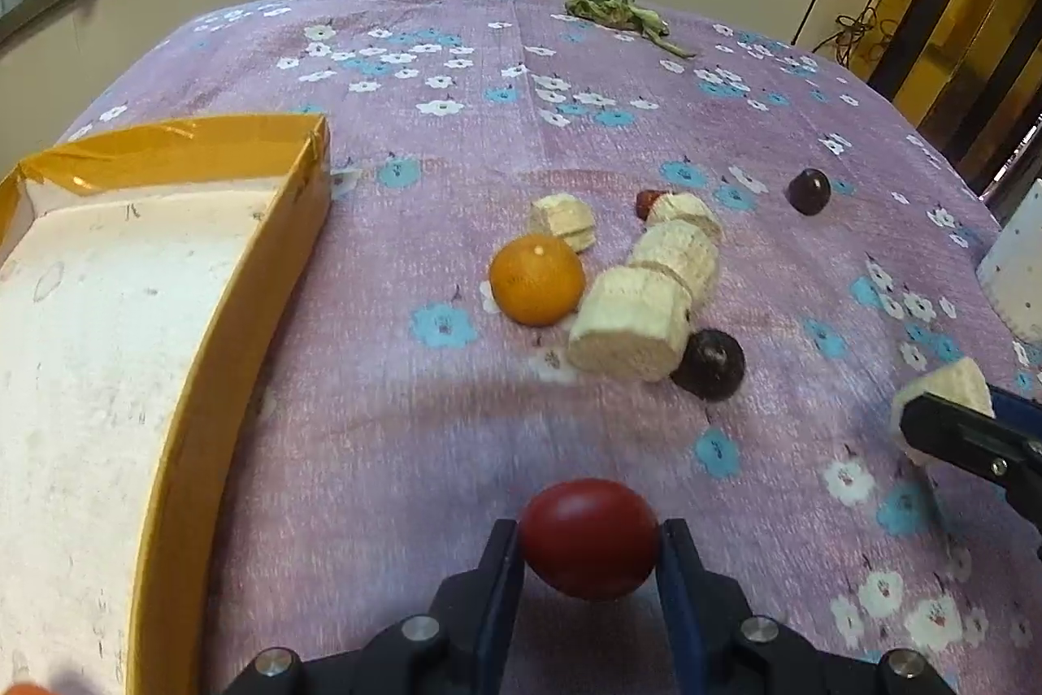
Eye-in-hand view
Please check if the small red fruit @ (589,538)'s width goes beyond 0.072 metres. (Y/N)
N
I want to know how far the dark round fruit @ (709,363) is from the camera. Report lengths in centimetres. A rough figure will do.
16 centimetres, roughly.
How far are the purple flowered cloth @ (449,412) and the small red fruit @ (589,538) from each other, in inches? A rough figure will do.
It comes to 3 inches.
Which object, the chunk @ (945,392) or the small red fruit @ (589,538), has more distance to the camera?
The chunk, it's more distant.
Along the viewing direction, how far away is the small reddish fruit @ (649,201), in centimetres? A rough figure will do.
It's about 21 centimetres away.
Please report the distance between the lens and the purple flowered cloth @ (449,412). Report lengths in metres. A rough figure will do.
Maybe 0.15 metres.
